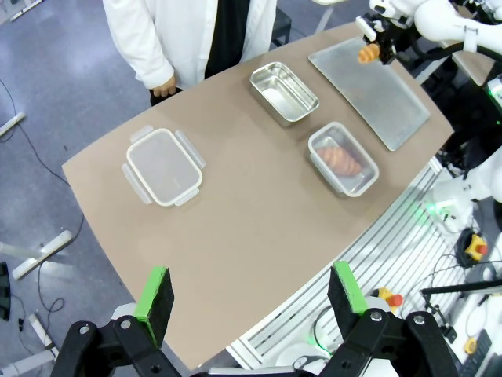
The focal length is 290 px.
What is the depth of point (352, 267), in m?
0.819
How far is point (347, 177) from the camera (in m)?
0.740
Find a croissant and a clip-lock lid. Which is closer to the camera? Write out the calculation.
Croissant: at (342, 164), depth ≈ 74.3 cm
Clip-lock lid: at (159, 160), depth ≈ 66.9 cm
Comparison: 66.9 < 74.3
Closer: clip-lock lid
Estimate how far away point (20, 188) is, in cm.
138.6
